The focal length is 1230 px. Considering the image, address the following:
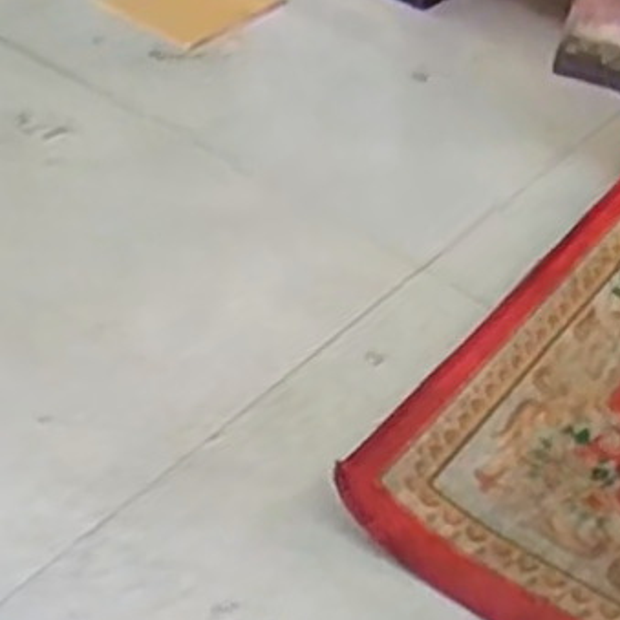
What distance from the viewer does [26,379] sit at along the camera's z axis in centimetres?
86.7

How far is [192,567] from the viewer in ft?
2.460

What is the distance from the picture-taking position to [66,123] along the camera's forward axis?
111.3 cm

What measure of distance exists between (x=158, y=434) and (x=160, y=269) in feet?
0.584

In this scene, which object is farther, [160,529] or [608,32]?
[608,32]

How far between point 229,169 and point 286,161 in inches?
1.96

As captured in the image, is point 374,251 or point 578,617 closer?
point 578,617

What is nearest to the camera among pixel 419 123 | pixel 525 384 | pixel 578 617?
pixel 578 617

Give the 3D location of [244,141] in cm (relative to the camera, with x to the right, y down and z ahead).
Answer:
(-5.9, -15.1, 110.5)

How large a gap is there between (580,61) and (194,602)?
0.554 metres

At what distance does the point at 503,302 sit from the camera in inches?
35.99

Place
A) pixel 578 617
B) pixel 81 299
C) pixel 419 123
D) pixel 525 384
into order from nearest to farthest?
pixel 578 617 → pixel 525 384 → pixel 81 299 → pixel 419 123

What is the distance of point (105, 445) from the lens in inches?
32.45

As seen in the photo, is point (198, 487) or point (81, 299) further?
point (81, 299)

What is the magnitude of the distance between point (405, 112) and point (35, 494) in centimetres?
54.4

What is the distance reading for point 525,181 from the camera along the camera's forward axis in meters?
1.021

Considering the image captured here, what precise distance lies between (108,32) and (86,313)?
0.414m

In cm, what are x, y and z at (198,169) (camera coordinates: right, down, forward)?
(-9.5, -12.2, 106.6)

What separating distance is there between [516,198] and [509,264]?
0.281 ft

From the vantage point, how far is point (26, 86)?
3.773 feet

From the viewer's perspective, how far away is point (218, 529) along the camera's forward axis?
2.517ft

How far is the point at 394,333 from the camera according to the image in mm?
907

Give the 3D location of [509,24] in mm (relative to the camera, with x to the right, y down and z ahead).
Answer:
(213, -306, 1288)
